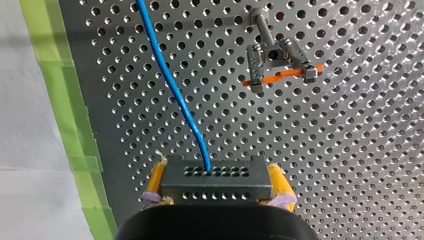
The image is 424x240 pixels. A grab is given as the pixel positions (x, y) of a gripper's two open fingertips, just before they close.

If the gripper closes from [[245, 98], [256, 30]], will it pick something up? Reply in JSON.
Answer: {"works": true}

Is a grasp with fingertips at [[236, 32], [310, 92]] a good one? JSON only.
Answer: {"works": true}

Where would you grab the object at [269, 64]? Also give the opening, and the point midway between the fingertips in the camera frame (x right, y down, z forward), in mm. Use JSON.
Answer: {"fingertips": [[275, 34], [278, 85]], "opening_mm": 31, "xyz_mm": [38, -40, 178]}

